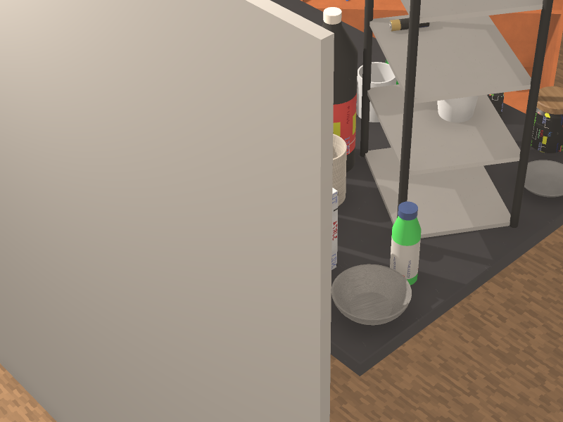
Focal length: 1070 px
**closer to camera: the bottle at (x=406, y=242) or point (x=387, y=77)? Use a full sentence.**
Comparing the bottle at (x=406, y=242) with point (x=387, y=77), the nearer to the camera is the bottle at (x=406, y=242).

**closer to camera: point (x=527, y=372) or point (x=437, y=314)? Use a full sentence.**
Comparing point (x=527, y=372) with point (x=437, y=314), the nearer to the camera is point (x=437, y=314).

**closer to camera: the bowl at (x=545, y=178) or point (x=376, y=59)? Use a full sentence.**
Comparing the bowl at (x=545, y=178) with point (x=376, y=59), the nearer to the camera is the bowl at (x=545, y=178).

